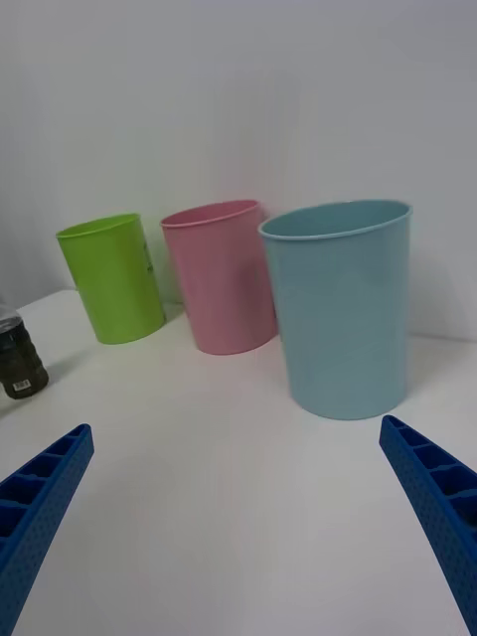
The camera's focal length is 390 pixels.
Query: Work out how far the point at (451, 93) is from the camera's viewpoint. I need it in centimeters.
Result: 40 centimeters
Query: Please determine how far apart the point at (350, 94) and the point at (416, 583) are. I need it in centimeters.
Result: 50 centimeters
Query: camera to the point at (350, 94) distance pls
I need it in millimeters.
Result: 463 millimeters
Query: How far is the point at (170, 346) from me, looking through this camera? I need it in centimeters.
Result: 70 centimeters
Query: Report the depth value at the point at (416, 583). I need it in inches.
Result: 11 inches
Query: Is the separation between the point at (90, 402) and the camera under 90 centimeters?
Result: yep
